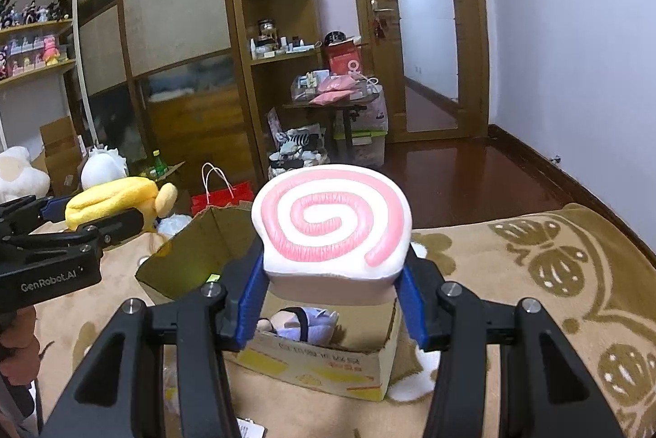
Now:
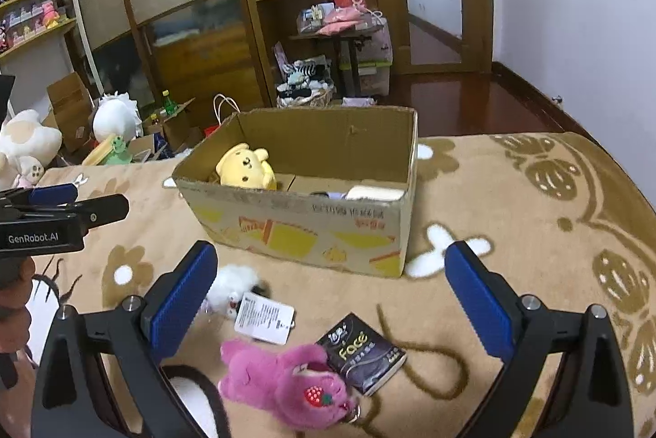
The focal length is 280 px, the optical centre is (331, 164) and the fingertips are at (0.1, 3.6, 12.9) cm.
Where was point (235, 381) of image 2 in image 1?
out of view
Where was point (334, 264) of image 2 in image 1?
[309, 386]
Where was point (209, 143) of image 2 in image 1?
[179, 241]
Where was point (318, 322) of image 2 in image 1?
out of view
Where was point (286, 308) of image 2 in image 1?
[255, 427]
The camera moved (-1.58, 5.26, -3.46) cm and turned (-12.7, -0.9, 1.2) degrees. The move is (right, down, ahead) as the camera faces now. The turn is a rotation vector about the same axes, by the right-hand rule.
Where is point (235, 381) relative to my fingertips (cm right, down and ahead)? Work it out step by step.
Same point in image 1: out of view, so can't triangulate
Estimated depth ≈ 15.6 cm
Right of the camera ≈ -7.3 cm
Down from the camera ≈ 16.6 cm
Offset = (right, down, depth) - fingertips = (-7.3, 16.6, 15.6) - (0.1, 3.6, 12.9) = (-7.4, 13.0, 2.7) cm
Between the fingers? no
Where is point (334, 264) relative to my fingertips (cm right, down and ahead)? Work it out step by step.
Same point in image 1: (309, 386)
Lens distortion: too large to triangulate
Estimated depth ≈ 27.1 cm
Right of the camera ≈ 0.3 cm
Down from the camera ≈ 10.2 cm
Offset = (right, down, depth) - fingertips = (0.3, 10.2, 27.1) - (0.1, 3.6, 12.9) = (0.2, 6.6, 14.2) cm
Between the fingers? no
